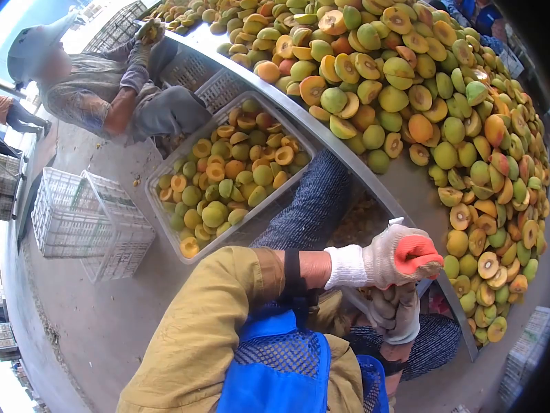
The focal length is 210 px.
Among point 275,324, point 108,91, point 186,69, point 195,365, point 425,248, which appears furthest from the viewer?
point 186,69

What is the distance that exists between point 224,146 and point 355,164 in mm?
431

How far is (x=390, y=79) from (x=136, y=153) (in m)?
1.255

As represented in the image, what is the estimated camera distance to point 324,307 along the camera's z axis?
40.1cm

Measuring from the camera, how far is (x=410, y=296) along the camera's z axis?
0.777ft

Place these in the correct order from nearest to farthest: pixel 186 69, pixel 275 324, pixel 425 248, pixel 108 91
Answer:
1. pixel 425 248
2. pixel 275 324
3. pixel 108 91
4. pixel 186 69

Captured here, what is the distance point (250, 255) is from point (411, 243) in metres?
0.220

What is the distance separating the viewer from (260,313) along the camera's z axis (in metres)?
0.292

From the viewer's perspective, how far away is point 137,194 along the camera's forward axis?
0.974 meters

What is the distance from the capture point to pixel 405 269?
0.226 meters

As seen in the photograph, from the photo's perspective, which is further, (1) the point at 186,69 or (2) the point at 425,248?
(1) the point at 186,69

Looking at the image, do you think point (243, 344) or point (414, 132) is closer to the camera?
point (243, 344)

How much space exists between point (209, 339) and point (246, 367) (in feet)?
0.171

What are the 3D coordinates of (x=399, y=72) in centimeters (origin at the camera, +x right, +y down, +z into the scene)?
(23.6, -24.3, 27.8)

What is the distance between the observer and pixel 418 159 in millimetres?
376

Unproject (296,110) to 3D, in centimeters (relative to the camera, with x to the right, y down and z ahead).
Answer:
(4.8, -19.6, 40.3)

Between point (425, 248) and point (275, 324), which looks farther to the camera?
point (275, 324)

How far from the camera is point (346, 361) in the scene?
24.7 centimetres

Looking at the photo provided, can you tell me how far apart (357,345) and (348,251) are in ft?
0.738

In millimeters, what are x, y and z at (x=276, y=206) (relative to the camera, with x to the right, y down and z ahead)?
(4, 1, 694)

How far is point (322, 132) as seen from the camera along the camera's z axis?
1.274 feet

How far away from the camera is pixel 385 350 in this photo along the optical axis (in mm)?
282

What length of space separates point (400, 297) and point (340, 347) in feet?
0.377
